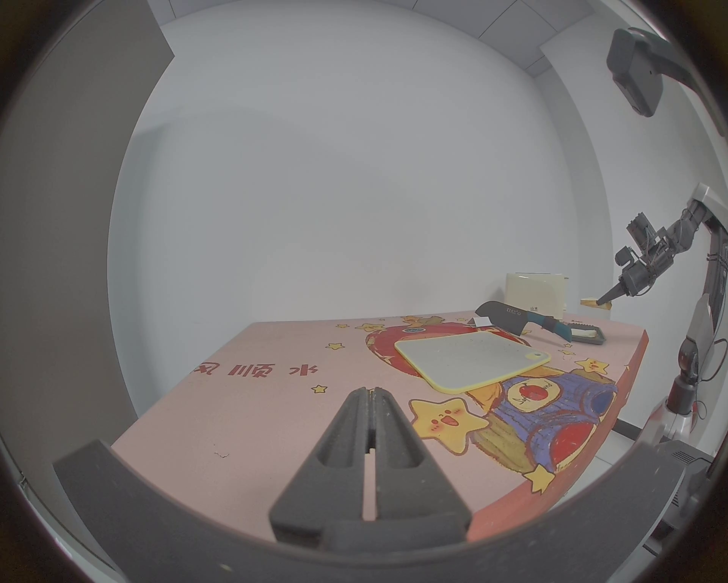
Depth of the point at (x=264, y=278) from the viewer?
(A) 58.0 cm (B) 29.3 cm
(A)
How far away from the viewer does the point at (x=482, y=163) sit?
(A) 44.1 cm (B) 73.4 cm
(B)
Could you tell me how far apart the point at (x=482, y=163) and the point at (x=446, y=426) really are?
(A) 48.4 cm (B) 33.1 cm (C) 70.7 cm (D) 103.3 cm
(D)
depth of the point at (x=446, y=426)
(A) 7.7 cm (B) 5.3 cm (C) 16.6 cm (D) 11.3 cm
(C)
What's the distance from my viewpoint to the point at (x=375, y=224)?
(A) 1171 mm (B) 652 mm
(B)
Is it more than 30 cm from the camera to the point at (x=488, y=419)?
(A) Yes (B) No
(B)
